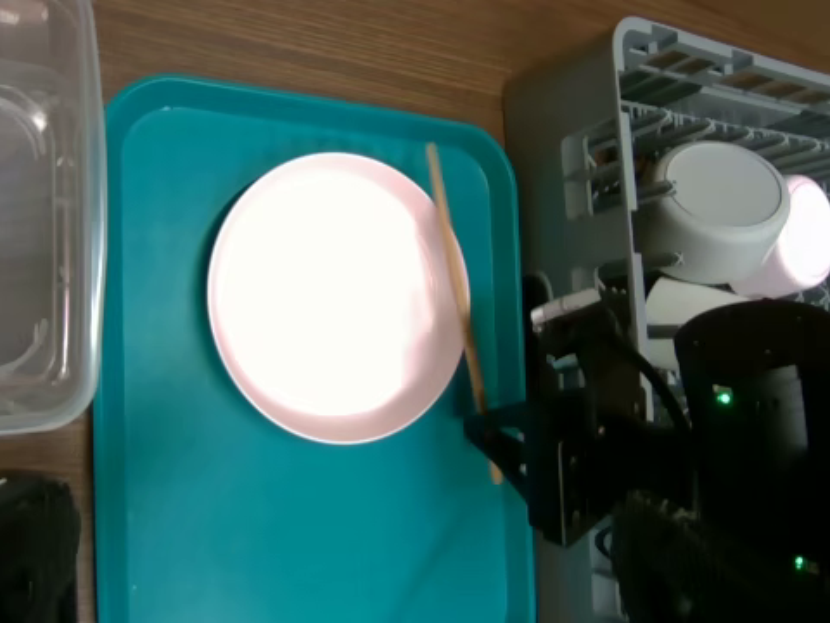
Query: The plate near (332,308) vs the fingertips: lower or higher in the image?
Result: Higher.
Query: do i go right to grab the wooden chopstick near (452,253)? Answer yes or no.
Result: Yes.
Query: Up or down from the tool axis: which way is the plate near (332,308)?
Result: Down.
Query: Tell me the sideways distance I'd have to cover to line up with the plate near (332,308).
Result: 1.0 cm left.
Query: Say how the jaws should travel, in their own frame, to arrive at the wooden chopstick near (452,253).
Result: 7.3 cm right, 6.5 cm down and 30.4 cm forward.
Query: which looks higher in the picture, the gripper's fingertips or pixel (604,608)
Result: The gripper's fingertips.
